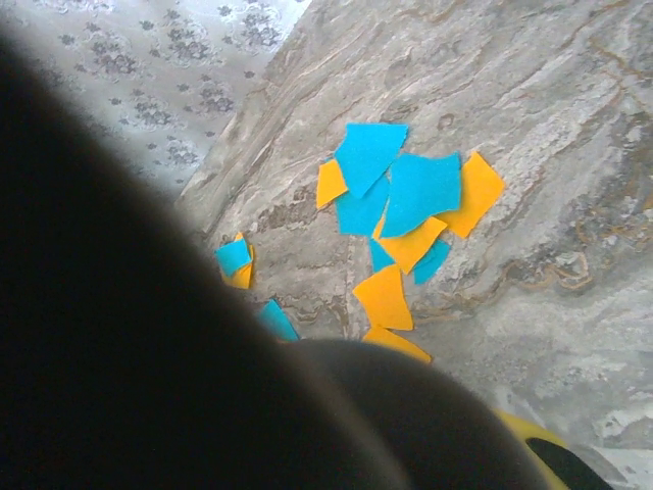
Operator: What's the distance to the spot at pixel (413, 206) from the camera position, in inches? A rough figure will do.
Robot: Around 12 inches.
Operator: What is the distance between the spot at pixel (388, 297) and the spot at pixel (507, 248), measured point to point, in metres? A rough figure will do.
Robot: About 0.10 metres apart.
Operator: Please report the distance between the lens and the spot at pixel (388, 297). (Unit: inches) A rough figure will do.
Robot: About 12 inches.
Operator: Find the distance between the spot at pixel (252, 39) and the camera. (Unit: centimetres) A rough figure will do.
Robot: I'd say 48 centimetres.
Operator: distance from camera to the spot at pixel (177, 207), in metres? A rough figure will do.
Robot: Roughly 0.69 metres.
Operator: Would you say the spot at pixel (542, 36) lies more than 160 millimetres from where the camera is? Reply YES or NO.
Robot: YES
